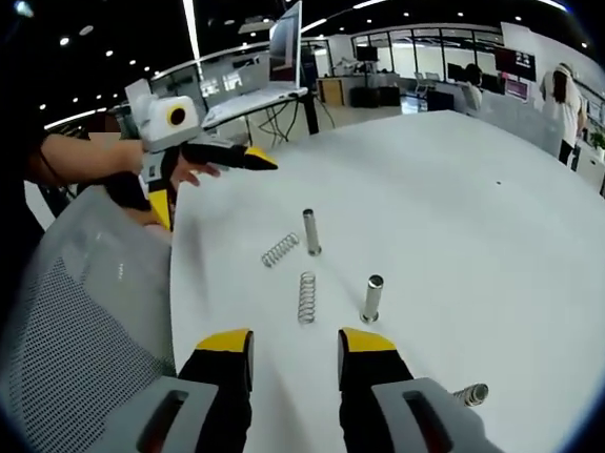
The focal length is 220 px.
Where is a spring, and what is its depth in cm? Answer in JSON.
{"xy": [273, 256], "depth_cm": 26.6}
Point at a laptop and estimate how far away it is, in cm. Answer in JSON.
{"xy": [277, 83], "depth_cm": 57.6}
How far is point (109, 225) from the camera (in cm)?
23.9
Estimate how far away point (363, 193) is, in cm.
33.7
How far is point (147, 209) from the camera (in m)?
0.85
